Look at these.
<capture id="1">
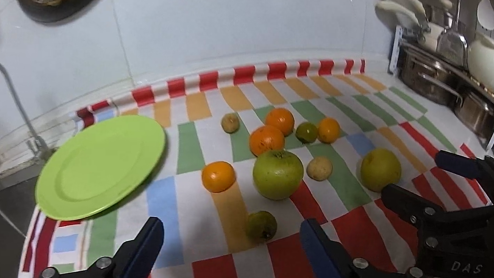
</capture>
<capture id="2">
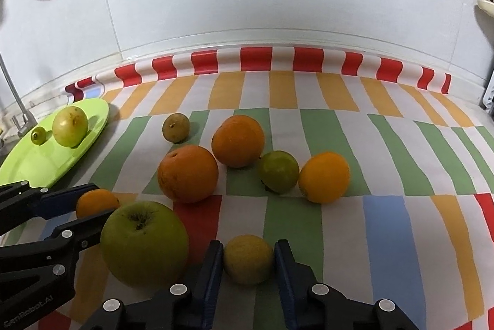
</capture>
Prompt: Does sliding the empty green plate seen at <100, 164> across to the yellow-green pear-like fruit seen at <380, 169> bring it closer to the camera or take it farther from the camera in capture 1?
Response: Closer.

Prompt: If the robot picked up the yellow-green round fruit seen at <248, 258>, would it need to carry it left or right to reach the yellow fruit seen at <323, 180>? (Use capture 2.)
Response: Right.

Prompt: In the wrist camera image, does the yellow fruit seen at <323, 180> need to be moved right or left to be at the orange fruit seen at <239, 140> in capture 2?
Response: Left.

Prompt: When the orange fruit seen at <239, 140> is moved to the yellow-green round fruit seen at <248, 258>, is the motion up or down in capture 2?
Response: Down.

